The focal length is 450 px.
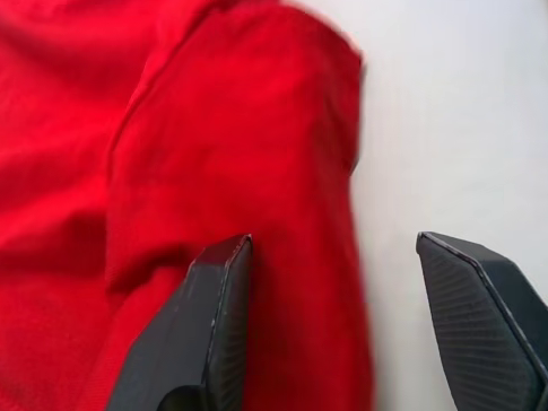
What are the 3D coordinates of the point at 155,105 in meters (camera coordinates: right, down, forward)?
(-0.034, -0.029, 0.132)

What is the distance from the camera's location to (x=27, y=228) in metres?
0.12

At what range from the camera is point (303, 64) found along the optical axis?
0.418 feet

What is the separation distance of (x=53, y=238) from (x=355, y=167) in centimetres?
8.7

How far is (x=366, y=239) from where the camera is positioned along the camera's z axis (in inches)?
4.93

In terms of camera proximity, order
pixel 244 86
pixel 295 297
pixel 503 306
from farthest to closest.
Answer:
pixel 244 86 → pixel 295 297 → pixel 503 306

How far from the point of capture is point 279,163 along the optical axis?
111 millimetres

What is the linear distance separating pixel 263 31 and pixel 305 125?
0.136 feet

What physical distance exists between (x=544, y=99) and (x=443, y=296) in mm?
81

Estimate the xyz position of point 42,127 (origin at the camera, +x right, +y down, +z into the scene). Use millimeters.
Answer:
(-77, -26, 150)

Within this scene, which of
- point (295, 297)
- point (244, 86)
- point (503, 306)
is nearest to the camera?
point (503, 306)

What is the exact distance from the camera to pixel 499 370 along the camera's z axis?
0.211 ft

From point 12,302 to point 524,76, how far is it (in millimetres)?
160

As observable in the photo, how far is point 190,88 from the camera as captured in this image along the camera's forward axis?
0.437 ft

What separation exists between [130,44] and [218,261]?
11.1 cm

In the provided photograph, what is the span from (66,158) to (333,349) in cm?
9.9

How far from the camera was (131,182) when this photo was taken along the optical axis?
0.380 feet

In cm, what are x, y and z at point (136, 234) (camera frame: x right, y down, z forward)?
(-3.2, 0.7, 10.5)

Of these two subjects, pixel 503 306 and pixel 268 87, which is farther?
pixel 268 87

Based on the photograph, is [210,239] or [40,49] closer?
[210,239]

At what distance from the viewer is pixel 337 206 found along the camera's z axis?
0.11 m

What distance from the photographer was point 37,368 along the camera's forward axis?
0.350ft

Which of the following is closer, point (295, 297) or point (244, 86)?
point (295, 297)
